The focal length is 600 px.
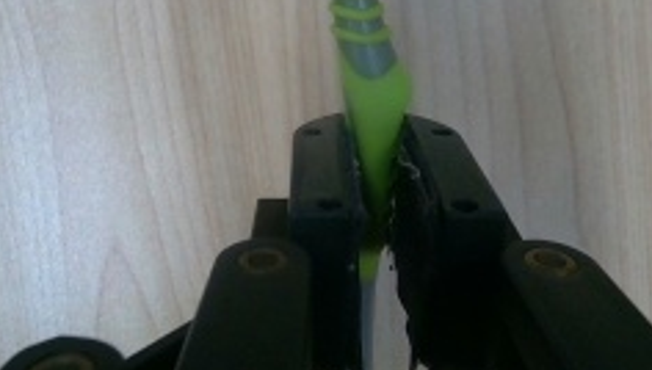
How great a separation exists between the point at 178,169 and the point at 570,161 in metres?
0.108

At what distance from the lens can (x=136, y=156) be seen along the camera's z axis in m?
0.151

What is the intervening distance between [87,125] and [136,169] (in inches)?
0.65

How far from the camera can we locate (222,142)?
0.154 m

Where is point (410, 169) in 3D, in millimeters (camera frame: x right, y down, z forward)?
(13, -2, 92)

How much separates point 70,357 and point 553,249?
0.057m

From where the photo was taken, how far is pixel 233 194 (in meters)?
0.157

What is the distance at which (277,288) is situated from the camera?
69 millimetres

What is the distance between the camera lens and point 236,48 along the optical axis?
0.151 m

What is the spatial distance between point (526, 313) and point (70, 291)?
125 millimetres

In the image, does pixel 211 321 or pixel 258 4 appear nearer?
pixel 211 321

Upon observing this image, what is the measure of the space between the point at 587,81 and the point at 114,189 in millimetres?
131

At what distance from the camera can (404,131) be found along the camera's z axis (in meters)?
0.104

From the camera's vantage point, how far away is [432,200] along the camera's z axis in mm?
82

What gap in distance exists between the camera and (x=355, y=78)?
9.5 cm

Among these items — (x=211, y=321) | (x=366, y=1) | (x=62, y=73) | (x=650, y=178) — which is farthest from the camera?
(x=650, y=178)

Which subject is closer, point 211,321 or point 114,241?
point 211,321

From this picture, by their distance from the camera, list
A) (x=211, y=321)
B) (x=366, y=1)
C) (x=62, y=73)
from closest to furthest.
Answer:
(x=211, y=321) < (x=366, y=1) < (x=62, y=73)

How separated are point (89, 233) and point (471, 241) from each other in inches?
4.29

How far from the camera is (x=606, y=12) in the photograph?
165 millimetres

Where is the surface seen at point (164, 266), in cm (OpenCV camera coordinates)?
(-4.2, 2.1, 15.7)

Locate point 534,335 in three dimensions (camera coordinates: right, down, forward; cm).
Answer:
(2.2, 1.6, 6.5)

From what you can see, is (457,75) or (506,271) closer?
(506,271)
